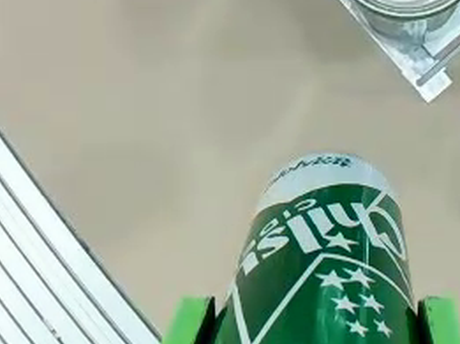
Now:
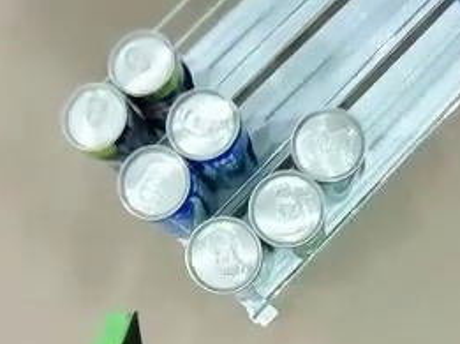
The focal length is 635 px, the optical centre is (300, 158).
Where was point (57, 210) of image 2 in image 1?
out of view
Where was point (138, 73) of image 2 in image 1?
out of view
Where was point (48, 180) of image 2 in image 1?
out of view
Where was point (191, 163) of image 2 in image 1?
out of view
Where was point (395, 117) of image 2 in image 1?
out of view
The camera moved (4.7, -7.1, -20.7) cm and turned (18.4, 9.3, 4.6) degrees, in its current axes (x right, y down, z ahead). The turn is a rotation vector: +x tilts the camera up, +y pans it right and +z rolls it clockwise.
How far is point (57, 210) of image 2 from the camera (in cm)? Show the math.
Match in image 1: out of view, so can't triangulate
Estimated depth ~ 57.5 cm
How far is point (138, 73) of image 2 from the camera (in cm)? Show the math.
Match in image 1: out of view, so can't triangulate
Estimated depth ~ 46.6 cm
